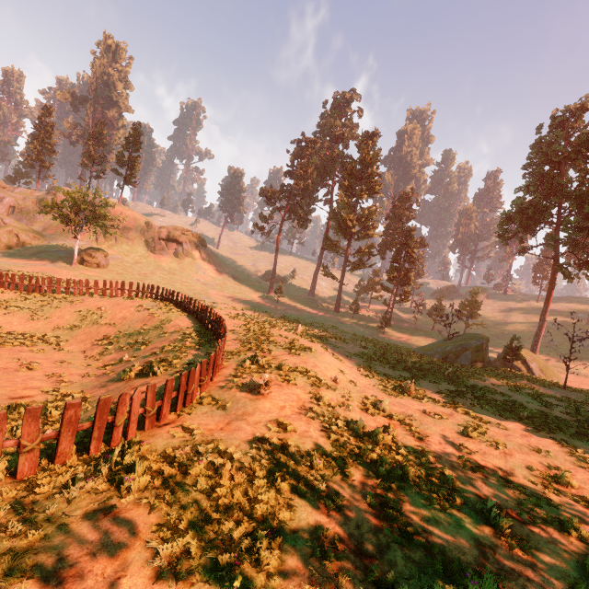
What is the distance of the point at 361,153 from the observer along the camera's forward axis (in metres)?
50.3

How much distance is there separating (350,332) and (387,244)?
23.3 m

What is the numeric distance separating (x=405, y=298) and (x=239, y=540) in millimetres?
45793

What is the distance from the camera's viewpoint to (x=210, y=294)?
43156mm

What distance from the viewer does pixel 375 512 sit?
21.5ft

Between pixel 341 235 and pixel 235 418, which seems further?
pixel 341 235

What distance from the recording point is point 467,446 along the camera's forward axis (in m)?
10.7

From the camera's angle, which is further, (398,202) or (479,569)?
(398,202)

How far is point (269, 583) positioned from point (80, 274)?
131ft

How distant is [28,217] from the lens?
49.8 meters

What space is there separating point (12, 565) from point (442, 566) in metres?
6.77

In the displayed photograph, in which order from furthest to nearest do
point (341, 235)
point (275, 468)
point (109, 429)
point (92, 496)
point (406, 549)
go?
point (341, 235) → point (109, 429) → point (275, 468) → point (406, 549) → point (92, 496)

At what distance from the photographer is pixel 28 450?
5.53 metres

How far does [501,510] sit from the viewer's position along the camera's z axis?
710 cm

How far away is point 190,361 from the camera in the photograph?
1318 cm

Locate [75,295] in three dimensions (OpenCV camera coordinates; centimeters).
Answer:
(-1632, 10, 2189)

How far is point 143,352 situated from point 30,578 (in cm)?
1253

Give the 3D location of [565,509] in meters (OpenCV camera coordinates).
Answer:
(7.36, 5.83, 8.00)

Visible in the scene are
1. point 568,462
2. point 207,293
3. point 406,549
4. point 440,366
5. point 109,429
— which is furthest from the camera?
point 207,293

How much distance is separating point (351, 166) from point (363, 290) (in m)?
24.6

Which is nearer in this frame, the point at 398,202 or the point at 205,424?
the point at 205,424

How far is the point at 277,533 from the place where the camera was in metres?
5.40

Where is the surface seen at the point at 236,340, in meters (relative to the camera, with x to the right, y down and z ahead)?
(-3.19, 2.58, 16.33)
